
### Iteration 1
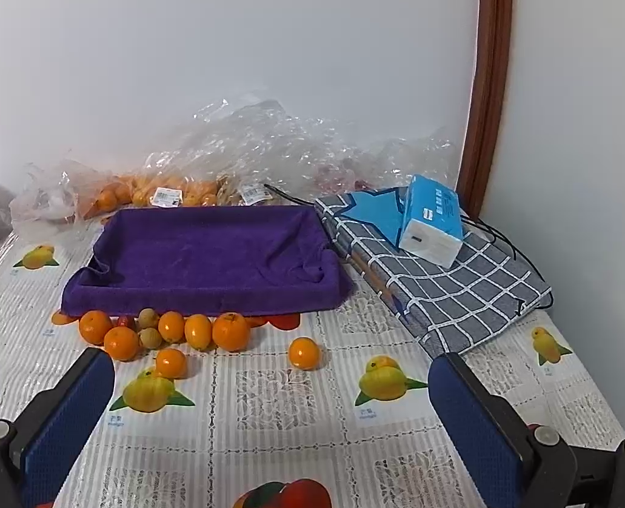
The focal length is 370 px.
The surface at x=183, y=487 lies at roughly 261 millimeters from the camera.
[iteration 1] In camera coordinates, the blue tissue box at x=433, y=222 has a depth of 514 millimeters.

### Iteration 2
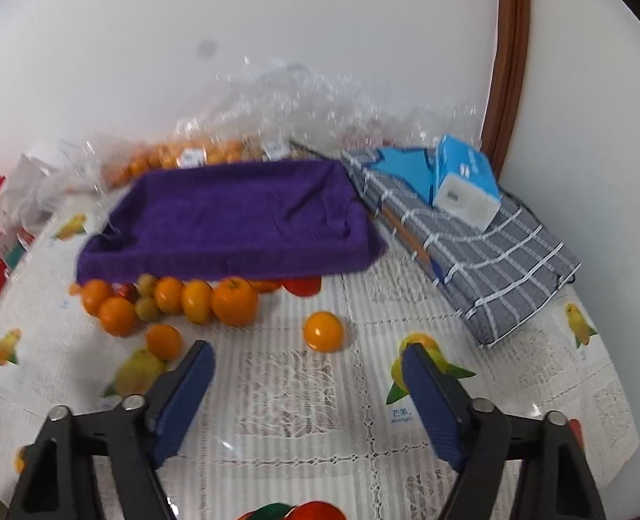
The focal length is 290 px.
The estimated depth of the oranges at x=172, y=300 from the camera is 243 millimeters.

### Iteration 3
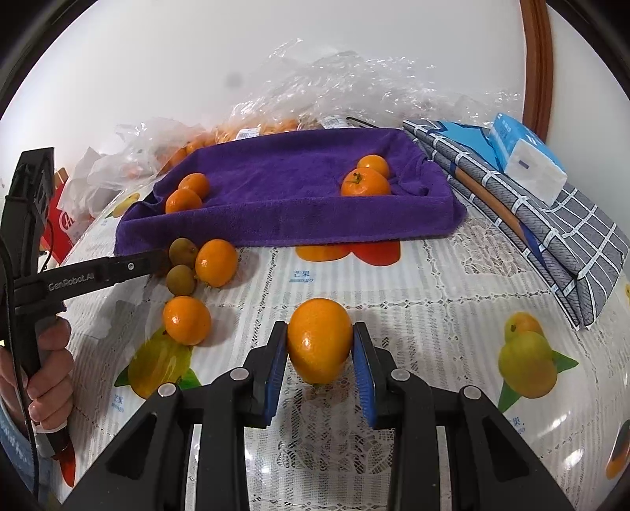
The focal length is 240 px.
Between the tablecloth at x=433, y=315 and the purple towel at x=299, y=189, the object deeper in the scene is the purple towel.
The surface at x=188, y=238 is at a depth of 195 millimeters.
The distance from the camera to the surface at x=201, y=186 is 252 millimeters.
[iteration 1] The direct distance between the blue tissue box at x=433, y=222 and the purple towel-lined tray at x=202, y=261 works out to 337 millimeters.
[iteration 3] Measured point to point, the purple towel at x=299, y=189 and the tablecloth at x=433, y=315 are 184 millimeters apart.
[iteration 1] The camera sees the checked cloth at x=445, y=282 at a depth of 503 millimeters.
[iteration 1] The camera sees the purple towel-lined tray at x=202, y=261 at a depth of 520 millimeters.
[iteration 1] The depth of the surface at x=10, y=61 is 499 millimeters.
